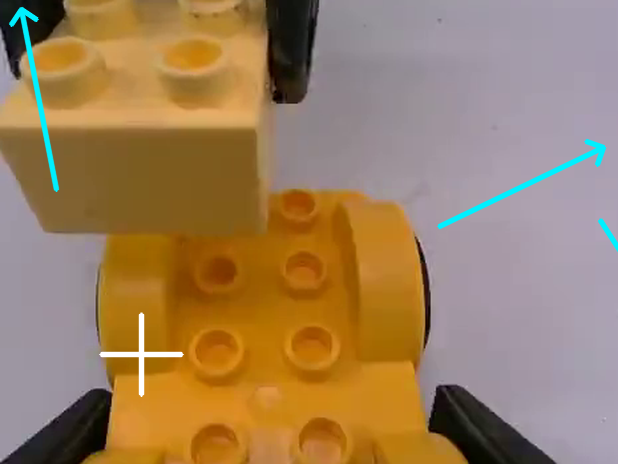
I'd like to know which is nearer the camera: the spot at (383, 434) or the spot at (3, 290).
The spot at (383, 434)
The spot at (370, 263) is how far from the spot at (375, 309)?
0.008 m
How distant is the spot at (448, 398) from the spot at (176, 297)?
0.049 m
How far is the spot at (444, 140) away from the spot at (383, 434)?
0.106 m
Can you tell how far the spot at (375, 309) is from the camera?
0.089 m
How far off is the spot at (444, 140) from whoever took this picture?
0.162 m
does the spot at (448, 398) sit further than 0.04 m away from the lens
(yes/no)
Yes
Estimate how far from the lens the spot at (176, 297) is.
0.092 m
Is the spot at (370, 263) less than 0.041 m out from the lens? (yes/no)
No
